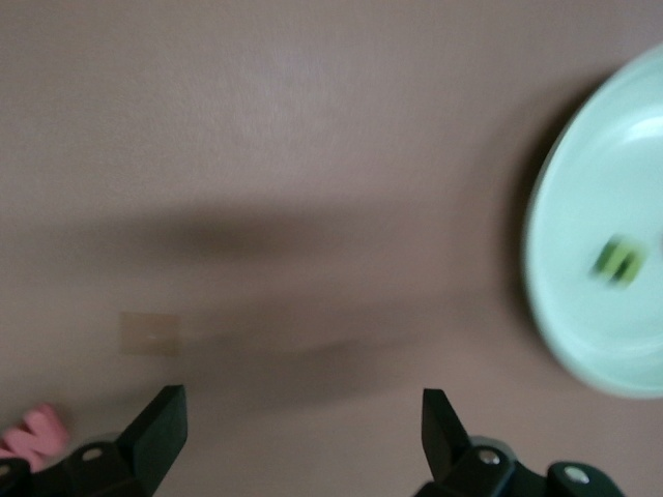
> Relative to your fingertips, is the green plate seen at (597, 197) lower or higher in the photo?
higher
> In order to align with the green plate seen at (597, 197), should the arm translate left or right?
right
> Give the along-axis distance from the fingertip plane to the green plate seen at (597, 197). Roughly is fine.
8 centimetres
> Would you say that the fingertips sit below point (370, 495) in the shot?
no
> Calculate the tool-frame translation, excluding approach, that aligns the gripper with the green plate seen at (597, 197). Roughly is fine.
right: 16 centimetres; up: 8 centimetres
